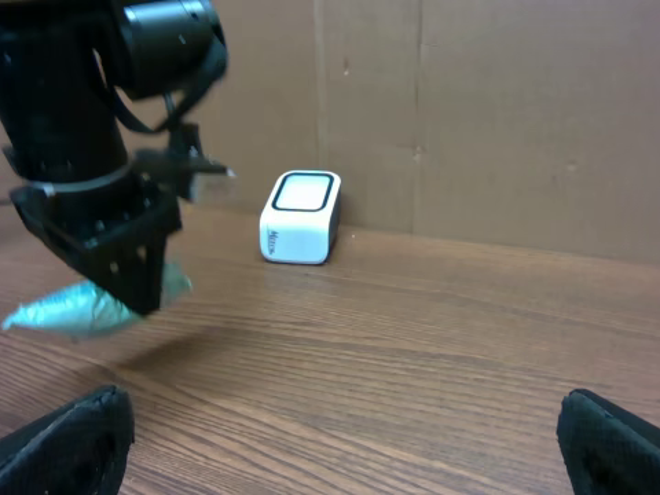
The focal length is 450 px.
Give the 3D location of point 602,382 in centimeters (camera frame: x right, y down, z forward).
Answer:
(22.5, 11.1, 35.6)

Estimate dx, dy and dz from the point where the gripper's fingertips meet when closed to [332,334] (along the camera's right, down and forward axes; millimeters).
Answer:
(-1, 50, 339)

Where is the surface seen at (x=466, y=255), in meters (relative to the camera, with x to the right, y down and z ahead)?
(0.181, 0.010, 0.580)

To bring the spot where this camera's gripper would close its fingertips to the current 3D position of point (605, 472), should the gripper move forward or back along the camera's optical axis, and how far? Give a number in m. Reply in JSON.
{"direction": "back", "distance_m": 0.018}

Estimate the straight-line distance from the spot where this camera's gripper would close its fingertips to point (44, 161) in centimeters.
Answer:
25.1

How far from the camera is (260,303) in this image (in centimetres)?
49.3

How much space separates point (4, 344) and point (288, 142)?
429 millimetres

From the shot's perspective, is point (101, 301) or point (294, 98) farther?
point (294, 98)

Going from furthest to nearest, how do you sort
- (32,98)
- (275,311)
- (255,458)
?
(275,311) → (255,458) → (32,98)

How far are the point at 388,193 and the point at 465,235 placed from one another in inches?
4.92

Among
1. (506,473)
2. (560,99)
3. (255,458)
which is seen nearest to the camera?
(506,473)

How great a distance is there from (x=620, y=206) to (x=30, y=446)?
61.1 cm

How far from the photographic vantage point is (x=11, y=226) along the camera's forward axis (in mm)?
736

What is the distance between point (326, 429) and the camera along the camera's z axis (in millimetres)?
328

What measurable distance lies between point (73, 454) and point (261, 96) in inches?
25.48

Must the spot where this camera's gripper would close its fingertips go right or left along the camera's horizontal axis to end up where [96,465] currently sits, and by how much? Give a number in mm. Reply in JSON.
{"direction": "left", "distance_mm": 48}

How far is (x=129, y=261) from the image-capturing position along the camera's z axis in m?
0.299

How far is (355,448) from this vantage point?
31.1 cm

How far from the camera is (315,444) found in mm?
315

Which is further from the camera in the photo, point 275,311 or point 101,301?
point 275,311

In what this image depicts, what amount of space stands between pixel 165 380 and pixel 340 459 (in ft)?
0.561

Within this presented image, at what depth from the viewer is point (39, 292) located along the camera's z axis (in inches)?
20.96

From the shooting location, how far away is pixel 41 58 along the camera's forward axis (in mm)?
238

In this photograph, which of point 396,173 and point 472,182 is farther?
point 396,173

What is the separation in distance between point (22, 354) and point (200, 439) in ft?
0.727

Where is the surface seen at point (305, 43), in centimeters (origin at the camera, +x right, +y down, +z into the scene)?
(-3.2, -27.8, 60.6)

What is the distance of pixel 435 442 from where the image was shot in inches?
12.29
